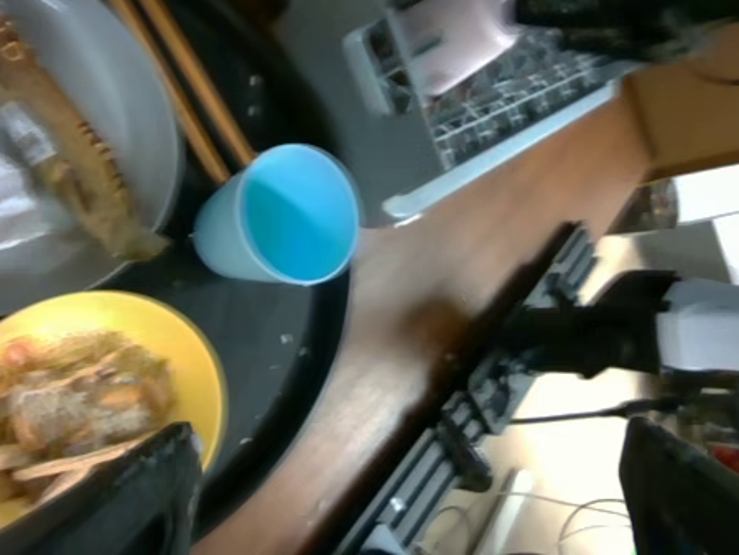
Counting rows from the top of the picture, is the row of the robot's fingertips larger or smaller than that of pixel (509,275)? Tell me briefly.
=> The row number is larger for the robot's fingertips.
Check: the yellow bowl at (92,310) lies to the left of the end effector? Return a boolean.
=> True
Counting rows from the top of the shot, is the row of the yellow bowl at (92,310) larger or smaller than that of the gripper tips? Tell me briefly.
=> The row number is smaller for the yellow bowl at (92,310).
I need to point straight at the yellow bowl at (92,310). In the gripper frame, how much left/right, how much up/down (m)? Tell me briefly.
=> It's 0.161 m left and 0.068 m down.
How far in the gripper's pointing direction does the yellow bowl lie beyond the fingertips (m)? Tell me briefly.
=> 0.157 m along the approach axis.
